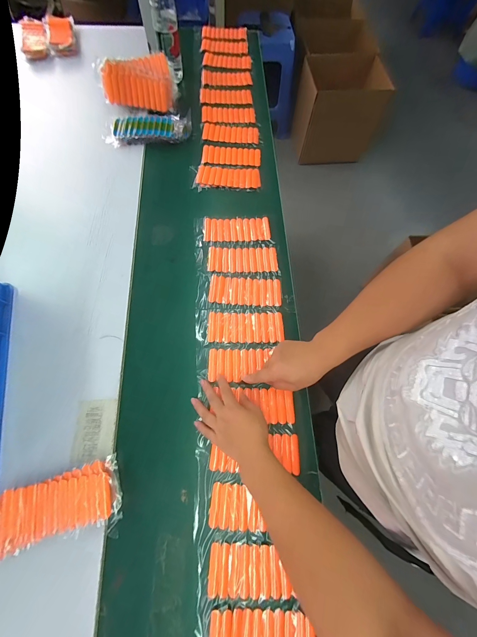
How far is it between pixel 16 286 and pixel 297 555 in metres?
0.673

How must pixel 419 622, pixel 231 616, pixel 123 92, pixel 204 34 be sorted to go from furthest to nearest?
1. pixel 204 34
2. pixel 123 92
3. pixel 231 616
4. pixel 419 622

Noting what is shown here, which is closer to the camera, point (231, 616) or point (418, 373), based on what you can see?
point (418, 373)

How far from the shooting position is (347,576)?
8.95 inches

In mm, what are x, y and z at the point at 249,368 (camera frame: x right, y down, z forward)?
(22, 97, 512)

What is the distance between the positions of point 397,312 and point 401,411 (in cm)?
13.5

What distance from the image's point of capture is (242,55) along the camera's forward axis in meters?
0.871

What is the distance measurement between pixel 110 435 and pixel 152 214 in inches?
19.17

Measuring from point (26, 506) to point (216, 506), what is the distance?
28.7 cm

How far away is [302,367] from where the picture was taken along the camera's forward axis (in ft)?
1.320

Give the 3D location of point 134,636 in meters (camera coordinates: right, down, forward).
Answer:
(-0.148, 0.449, 0.369)

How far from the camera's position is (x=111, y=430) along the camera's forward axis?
18.06 inches

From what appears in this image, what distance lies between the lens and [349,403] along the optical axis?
0.374m

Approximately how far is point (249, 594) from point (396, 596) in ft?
0.867

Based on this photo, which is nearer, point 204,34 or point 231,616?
point 231,616

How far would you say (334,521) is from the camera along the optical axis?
0.929ft

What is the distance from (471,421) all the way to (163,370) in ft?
1.532

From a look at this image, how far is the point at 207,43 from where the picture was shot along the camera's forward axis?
0.886 m

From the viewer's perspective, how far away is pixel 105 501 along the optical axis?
40.6 cm

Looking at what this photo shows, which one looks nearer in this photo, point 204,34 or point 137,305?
point 137,305

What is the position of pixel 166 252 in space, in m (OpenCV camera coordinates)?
(-0.164, -0.149, 0.595)

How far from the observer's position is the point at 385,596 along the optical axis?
0.720 feet

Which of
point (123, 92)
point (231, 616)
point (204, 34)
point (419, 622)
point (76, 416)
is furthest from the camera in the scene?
point (204, 34)
